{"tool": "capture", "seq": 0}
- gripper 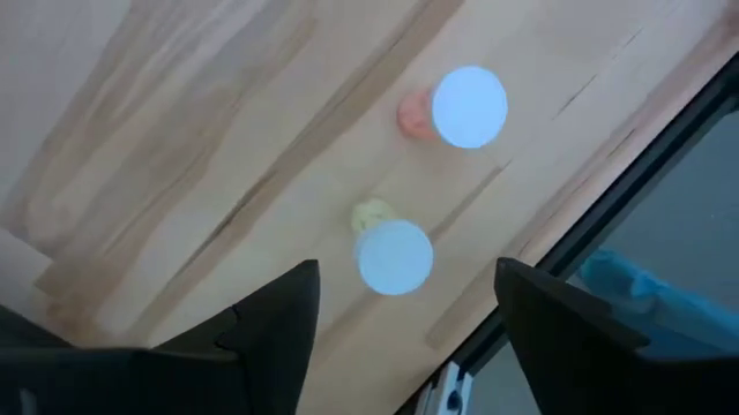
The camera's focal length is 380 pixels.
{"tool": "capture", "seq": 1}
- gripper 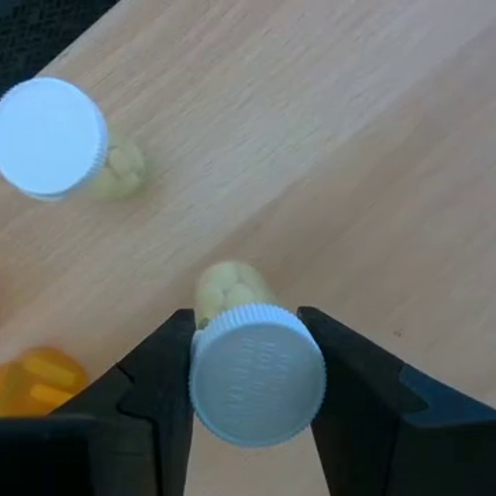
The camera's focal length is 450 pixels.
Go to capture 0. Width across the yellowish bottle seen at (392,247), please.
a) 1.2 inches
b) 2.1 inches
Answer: a) 1.2 inches
